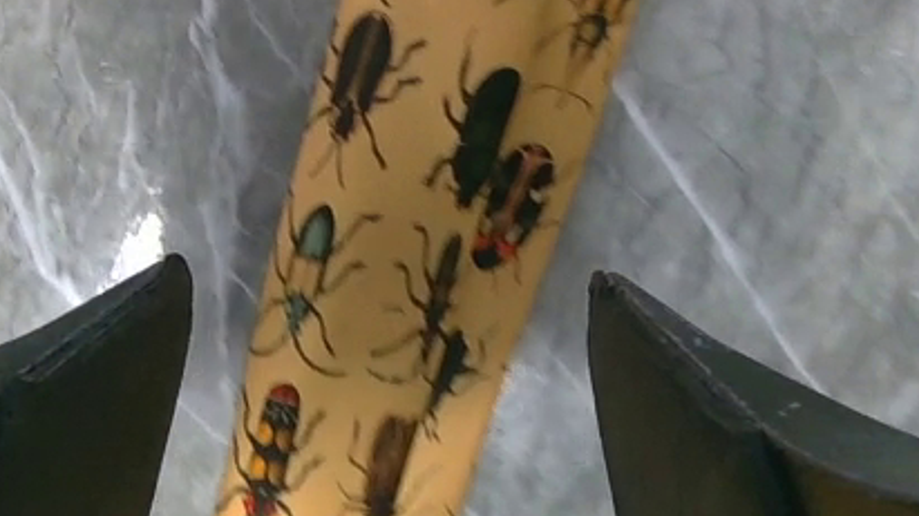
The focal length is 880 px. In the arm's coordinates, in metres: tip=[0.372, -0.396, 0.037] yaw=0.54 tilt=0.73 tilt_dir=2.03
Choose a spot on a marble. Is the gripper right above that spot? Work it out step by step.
Marble: pixel (19, 12)
Where the gripper would land: (386, 277)
Offset right in the image ≈ -0.066 m
Offset up in the image ≈ 0.046 m
Image right, in the arm's axes = (cos(yaw), sin(yaw)) = (cos(0.54), sin(0.54)) = (0.858, 0.514)
Image up, in the arm's axes = (-sin(yaw), cos(yaw)) = (-0.514, 0.858)
Move = offset right · image right + offset up · image up = -0.066 · (0.858, 0.514) + 0.046 · (-0.514, 0.858) = (-0.080, 0.006) m
New position = tip + move = (0.372, -0.396) + (-0.080, 0.006) = (0.292, -0.390) m
Length of the move = √((-0.080)² + 0.006²) = 0.080 m
Lined up (within 0.02 m)? 0.080 ≥ 0.02, so no
